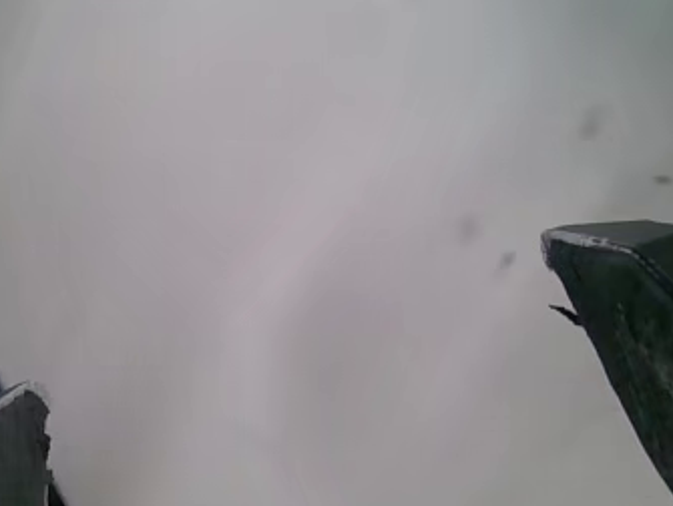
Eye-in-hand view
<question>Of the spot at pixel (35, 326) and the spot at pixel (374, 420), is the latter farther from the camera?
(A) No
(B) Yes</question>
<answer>A</answer>
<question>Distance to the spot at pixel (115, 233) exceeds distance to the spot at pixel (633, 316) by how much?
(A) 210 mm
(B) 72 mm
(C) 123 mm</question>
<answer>C</answer>
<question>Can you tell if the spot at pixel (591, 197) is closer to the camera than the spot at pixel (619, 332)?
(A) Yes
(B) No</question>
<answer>B</answer>
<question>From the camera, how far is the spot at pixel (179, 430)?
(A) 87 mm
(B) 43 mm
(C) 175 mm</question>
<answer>C</answer>
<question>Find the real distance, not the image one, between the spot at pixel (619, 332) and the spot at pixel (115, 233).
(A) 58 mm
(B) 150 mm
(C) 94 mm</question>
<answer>B</answer>
